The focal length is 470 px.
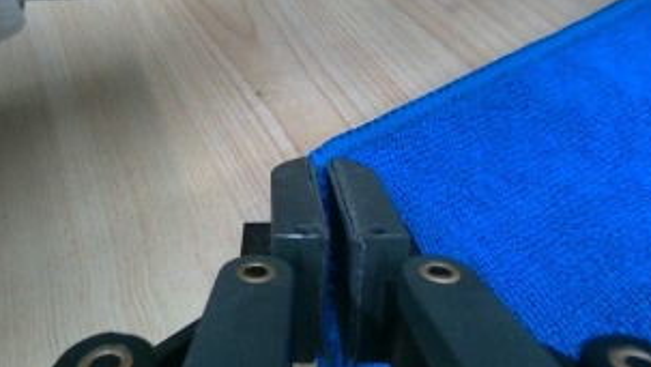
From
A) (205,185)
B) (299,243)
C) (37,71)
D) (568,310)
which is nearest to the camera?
(299,243)

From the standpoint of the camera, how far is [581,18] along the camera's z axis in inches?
6.88

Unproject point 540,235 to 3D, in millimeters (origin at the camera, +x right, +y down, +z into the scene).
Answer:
(49, 12, 112)

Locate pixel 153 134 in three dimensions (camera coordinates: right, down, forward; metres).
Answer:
(-0.058, -0.017, 0.153)

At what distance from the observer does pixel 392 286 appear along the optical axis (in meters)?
0.08

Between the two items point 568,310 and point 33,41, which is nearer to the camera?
point 568,310

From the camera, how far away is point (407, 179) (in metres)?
0.13

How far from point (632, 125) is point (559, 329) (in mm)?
69

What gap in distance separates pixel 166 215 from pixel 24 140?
0.210ft

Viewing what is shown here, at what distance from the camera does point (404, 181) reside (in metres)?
0.13

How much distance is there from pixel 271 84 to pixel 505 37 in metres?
0.09

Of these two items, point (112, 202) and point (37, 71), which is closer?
point (112, 202)

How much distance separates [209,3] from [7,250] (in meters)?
0.12

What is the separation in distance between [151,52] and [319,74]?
66 millimetres

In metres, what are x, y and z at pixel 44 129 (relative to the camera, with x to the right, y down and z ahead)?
(-0.099, -0.019, 0.155)

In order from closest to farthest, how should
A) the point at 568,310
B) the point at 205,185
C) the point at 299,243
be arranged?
the point at 299,243
the point at 568,310
the point at 205,185

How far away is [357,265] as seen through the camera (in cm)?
7.7

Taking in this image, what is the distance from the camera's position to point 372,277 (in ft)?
0.25

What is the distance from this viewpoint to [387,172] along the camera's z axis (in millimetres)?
129

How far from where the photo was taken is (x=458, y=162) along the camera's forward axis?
0.429ft

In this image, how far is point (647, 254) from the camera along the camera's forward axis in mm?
106

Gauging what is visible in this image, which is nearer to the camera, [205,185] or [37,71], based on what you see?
[205,185]
